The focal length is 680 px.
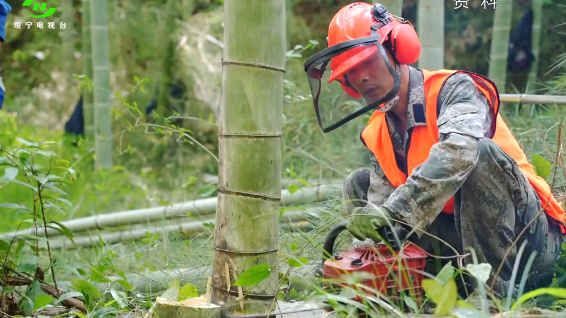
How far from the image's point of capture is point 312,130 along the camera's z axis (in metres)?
5.65

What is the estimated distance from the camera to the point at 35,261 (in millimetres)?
2849

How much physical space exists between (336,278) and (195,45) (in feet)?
24.2

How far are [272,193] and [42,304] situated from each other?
1031mm

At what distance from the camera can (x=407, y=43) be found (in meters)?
2.47

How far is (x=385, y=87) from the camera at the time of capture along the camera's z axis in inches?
99.0

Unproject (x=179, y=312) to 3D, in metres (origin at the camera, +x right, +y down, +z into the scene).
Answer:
(-0.32, 0.47, 2.08)

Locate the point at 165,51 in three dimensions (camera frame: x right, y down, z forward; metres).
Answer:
(-1.66, -1.52, 9.59)

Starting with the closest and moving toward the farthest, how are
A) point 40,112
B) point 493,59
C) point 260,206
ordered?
1. point 260,206
2. point 493,59
3. point 40,112

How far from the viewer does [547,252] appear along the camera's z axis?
8.28 feet

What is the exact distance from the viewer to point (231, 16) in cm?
209

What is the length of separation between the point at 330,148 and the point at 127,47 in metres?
6.04

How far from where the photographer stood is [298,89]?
18.5 ft

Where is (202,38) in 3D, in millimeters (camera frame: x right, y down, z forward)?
(-1101, -1652, 9252)

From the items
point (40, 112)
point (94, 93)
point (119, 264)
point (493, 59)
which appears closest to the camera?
point (119, 264)

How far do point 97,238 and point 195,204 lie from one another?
0.86 meters

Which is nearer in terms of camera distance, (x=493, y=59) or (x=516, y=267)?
(x=516, y=267)

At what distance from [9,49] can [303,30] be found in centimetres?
517

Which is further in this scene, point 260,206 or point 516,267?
point 260,206

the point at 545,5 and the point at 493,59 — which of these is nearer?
the point at 493,59

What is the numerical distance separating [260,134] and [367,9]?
0.74 meters

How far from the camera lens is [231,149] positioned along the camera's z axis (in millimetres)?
2124

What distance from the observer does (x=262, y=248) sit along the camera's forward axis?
216 centimetres
